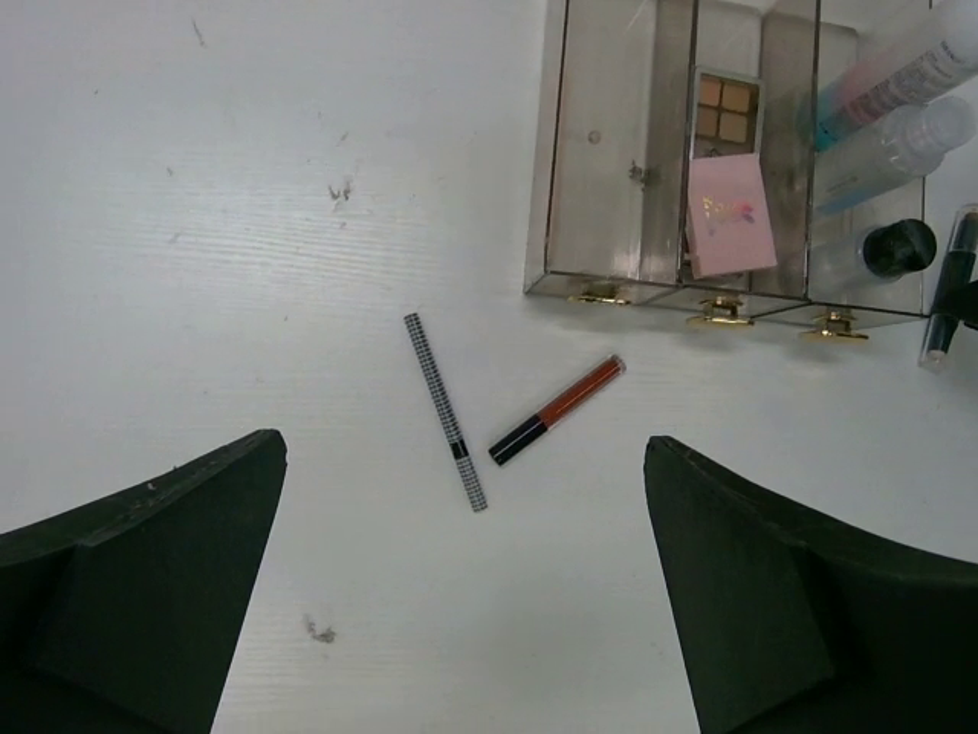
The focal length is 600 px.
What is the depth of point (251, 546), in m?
0.131
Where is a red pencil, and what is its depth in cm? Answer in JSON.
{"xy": [557, 410], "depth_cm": 37.5}
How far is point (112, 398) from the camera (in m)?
0.350
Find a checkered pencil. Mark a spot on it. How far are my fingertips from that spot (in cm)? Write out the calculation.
Where the fingertips would meet: at (460, 444), depth ≈ 14.9 cm
Checkered pencil: at (443, 410), depth ≈ 37.0 cm
Forward = object depth - fingertip depth = 37.0 - 14.9 = 22.1 cm
Right of the fingertips ≈ -1.8 cm
Down from the fingertips ≈ 0.4 cm
Total distance = sqrt(forward^2 + right^2 + down^2) = sqrt(22.1^2 + (-1.8)^2 + 0.4^2) = 22.2 cm
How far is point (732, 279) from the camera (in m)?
0.371
